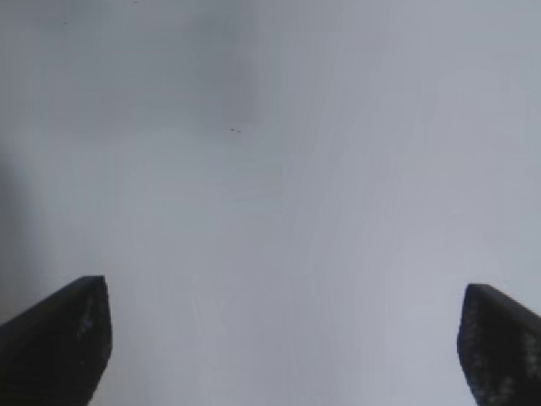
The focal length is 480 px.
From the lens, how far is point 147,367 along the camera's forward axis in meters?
0.29

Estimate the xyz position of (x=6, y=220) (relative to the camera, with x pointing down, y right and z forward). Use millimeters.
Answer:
(10, -150, 277)

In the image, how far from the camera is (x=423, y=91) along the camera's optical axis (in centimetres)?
26.5

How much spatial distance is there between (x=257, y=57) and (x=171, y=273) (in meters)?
0.13

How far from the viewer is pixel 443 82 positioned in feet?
0.87

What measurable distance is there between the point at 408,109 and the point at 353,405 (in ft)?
0.59

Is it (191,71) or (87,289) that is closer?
(87,289)

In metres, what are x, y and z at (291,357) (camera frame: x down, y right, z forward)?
(0.091, 0.013, 0.283)

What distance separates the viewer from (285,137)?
0.27 m

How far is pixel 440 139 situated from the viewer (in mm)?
269

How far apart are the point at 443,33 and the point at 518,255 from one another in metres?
0.14

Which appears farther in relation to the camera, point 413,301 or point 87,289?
point 413,301

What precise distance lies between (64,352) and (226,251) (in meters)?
0.18

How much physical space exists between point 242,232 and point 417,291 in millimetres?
109

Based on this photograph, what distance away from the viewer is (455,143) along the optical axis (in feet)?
0.88

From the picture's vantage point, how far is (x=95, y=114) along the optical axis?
0.27 metres

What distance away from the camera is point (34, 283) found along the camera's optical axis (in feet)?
0.93

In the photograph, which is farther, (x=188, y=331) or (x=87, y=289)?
(x=188, y=331)

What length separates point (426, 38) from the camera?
0.856 feet

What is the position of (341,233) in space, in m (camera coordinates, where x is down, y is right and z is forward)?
(0.018, 0.042, 0.277)

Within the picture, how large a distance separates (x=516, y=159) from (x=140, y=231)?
0.730 feet
